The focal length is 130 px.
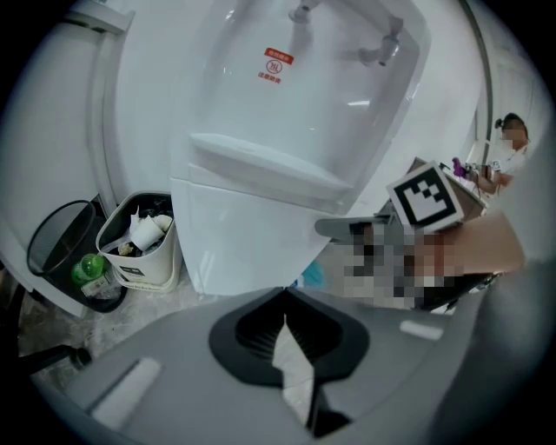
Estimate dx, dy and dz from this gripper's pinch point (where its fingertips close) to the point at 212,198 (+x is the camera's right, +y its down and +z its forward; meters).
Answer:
(-0.097, -0.085, 0.052)

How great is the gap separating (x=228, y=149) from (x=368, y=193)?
29.47 inches

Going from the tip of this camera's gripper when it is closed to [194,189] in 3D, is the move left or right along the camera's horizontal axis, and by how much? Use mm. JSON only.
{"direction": "left", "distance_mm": 117}

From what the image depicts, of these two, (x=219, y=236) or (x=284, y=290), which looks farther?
(x=219, y=236)

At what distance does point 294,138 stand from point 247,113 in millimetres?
69

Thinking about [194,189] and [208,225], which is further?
[208,225]

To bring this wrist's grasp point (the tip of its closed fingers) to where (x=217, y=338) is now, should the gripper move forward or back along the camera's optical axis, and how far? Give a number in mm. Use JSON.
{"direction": "back", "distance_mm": 68}

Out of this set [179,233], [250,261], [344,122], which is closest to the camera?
[344,122]

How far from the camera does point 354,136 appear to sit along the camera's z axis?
6.36 inches

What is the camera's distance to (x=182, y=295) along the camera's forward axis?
1.083ft

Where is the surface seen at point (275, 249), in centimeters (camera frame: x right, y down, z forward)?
(-0.7, 5.2, 25.5)

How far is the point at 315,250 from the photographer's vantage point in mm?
285

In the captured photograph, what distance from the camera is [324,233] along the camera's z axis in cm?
20.5

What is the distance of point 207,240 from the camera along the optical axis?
0.678ft

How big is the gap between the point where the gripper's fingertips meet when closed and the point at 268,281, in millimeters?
261

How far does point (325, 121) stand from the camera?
14.7cm

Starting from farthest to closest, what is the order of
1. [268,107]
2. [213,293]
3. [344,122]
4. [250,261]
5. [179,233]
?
1. [213,293]
2. [250,261]
3. [179,233]
4. [344,122]
5. [268,107]

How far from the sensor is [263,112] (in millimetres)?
132

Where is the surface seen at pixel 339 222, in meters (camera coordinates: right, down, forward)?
(0.087, 0.001, 0.181)

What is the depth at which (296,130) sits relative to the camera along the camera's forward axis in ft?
0.503

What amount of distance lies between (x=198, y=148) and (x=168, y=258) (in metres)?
0.287

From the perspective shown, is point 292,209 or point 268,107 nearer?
point 268,107

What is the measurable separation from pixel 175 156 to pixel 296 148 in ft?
0.512

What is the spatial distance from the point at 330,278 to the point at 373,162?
1.931ft

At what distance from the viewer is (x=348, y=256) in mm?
793

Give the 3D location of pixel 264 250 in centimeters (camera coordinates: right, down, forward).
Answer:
(-2.9, 5.5, 25.1)

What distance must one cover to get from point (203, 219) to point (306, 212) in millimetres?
159
